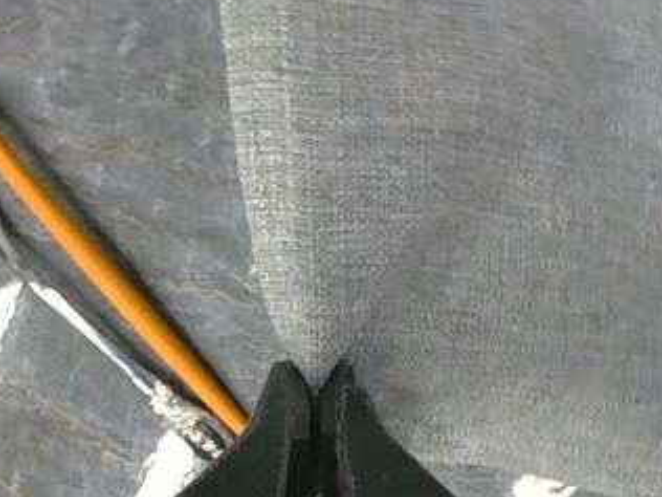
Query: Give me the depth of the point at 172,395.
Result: Maybe 235 mm.
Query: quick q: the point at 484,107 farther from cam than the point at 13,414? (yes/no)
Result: No.
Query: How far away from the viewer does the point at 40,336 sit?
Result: The depth is 254 mm.
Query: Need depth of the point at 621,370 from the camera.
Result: The depth is 176 mm.
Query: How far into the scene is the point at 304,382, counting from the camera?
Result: I'd say 134 mm.
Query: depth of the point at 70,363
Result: Somewhere near 252 mm.
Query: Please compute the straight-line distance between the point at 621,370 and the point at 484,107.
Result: Approximately 67 mm.
